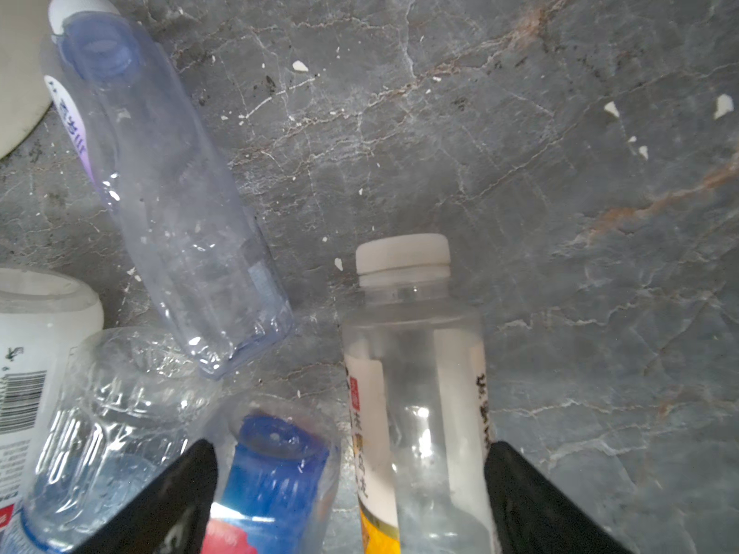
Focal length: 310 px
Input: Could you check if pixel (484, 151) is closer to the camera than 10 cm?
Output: no
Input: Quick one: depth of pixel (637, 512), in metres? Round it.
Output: about 0.16 m
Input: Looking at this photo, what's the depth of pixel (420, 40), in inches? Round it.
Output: about 7 in
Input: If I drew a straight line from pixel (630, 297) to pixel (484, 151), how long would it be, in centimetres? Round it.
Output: about 10 cm
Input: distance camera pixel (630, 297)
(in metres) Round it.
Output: about 0.16 m
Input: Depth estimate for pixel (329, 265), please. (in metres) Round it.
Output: about 0.17 m
